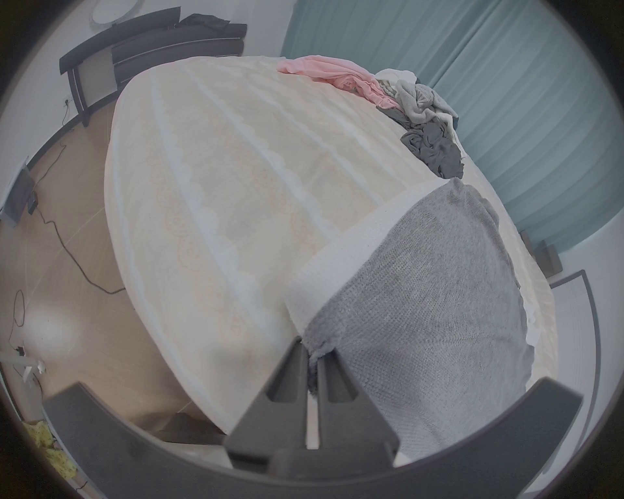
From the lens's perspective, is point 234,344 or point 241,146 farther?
point 241,146

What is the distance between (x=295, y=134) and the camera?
17.6 centimetres

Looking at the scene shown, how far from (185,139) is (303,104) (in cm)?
19.2

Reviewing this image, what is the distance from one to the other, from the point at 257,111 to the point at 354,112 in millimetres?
201

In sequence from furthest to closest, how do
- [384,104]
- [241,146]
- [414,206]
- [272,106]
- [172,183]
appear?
[384,104] > [272,106] > [414,206] > [241,146] > [172,183]

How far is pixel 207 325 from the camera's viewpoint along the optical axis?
0.089 meters

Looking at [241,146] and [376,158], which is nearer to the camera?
[241,146]

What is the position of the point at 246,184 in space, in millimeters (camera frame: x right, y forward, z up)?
(-53, 129, 53)

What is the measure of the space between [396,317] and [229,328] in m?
0.116

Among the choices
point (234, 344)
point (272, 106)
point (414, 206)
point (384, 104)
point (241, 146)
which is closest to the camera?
point (234, 344)

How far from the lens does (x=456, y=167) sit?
28.1 centimetres

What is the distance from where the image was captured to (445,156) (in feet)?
0.855

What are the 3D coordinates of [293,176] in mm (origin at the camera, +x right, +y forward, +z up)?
(-16, 146, 66)

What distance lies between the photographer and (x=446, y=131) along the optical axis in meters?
0.276

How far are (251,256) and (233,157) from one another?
99 mm

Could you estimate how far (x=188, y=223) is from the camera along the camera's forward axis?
0.105m

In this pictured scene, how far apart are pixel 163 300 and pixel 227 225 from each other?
0.067 metres

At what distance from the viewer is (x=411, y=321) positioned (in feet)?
0.385

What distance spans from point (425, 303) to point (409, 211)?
0.094 metres

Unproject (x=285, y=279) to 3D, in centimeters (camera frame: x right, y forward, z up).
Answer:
(-1.7, 11.1, -2.0)

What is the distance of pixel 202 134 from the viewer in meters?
0.136

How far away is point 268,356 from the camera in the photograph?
0.091 meters

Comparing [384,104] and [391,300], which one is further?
[384,104]
